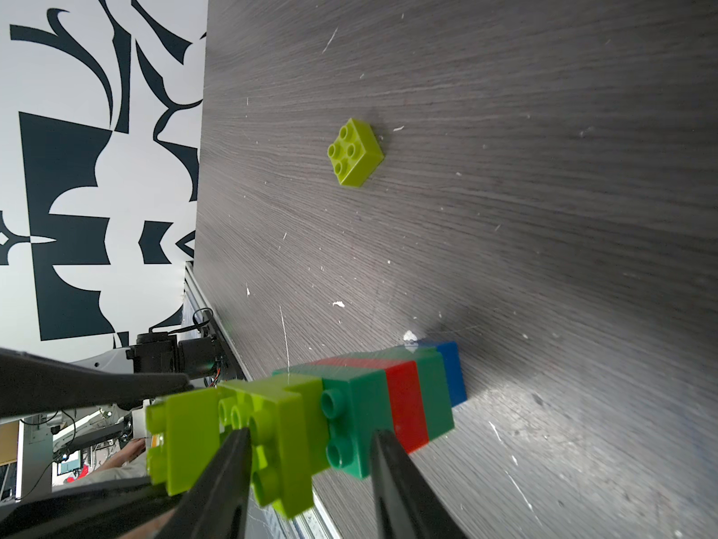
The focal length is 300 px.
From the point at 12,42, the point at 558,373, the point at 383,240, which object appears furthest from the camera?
the point at 12,42

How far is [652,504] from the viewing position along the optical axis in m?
0.129

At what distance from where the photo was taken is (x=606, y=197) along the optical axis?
137 millimetres

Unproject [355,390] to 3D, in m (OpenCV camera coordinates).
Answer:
(-0.002, 0.039, 0.106)

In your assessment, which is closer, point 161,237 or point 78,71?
point 78,71

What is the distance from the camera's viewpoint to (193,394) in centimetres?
11.2

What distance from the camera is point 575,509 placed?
5.74 inches

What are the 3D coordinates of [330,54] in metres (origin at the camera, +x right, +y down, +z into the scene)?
(-0.027, -0.177, 0.267)

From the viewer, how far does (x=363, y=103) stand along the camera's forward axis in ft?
0.781

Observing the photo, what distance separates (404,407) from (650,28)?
0.160 metres

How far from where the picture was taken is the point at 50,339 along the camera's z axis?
0.581m

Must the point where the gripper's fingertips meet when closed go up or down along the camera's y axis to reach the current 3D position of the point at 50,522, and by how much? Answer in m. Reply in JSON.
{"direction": "down", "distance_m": 0.026}

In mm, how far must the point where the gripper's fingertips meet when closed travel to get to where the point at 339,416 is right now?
13

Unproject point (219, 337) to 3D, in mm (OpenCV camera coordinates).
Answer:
(-250, 113, 506)

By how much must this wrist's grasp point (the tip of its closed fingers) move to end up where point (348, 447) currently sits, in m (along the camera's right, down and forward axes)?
(0.009, 0.005, 0.008)

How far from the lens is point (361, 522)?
251mm

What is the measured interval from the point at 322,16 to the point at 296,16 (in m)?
0.054

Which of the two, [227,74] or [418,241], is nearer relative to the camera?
[418,241]

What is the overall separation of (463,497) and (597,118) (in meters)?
0.189

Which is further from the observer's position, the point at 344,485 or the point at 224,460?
the point at 344,485

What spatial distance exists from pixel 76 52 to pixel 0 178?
0.254m

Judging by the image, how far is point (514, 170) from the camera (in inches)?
6.34

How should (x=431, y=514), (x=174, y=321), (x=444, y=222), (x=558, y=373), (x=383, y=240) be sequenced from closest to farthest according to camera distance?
1. (x=431, y=514)
2. (x=558, y=373)
3. (x=444, y=222)
4. (x=383, y=240)
5. (x=174, y=321)

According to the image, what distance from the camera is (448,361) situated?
6.91 inches

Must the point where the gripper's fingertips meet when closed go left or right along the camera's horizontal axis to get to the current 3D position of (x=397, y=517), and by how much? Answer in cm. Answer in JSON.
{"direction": "right", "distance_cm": 2.2}

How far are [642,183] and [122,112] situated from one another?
2.471ft

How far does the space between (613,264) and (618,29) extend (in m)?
0.085
